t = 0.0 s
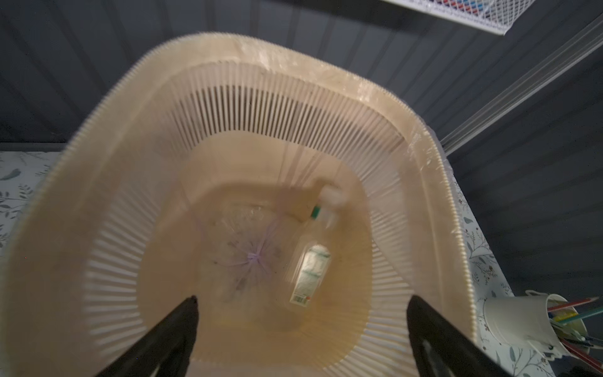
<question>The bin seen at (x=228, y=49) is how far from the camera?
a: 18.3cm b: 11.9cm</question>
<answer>a</answer>
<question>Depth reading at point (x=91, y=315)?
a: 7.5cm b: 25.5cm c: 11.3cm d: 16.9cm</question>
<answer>c</answer>
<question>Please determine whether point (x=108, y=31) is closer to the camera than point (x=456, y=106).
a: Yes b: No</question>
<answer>a</answer>
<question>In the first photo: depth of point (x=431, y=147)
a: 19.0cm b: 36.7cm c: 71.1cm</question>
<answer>a</answer>
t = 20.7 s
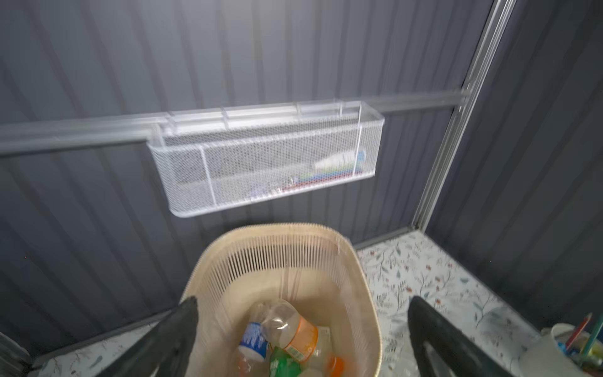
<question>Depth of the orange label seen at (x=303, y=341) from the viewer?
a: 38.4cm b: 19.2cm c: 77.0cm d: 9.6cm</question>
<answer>a</answer>
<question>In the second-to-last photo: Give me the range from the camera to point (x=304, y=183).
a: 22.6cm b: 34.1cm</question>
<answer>b</answer>
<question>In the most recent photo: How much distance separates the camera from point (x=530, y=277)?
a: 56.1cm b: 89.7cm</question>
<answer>a</answer>
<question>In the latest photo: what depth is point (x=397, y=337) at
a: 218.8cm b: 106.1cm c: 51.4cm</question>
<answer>c</answer>
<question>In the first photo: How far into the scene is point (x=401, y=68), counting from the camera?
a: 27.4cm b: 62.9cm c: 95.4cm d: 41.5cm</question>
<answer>d</answer>
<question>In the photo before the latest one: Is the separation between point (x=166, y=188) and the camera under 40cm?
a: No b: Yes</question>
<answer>b</answer>
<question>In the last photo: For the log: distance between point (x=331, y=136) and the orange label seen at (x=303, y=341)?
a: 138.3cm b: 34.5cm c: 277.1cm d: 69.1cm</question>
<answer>b</answer>
